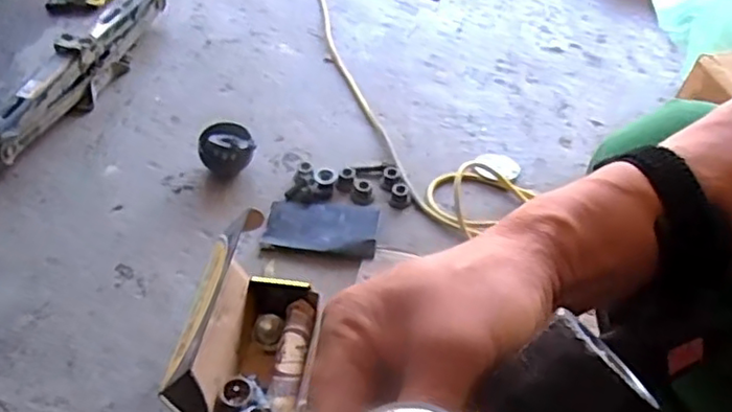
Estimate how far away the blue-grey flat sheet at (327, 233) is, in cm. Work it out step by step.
Edges: (266, 221), (377, 233)
Actual size ≈ 13.8 cm
Size in the image = √((377 - 266)² + (233 - 221)²) = 112 px
Focal length ≈ 660 px
Distance = focal length × actual size / size in the image = 660 × 13.8 / 112 = 81.3 cm
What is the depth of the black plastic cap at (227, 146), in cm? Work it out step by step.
Edges: (197, 148), (256, 148)
Actual size ≈ 7.9 cm
Size in the image = 256 - 197 = 59 px
Distance = focal length × actual size / size in the image = 660 × 7.9 / 59 = 88.4 cm
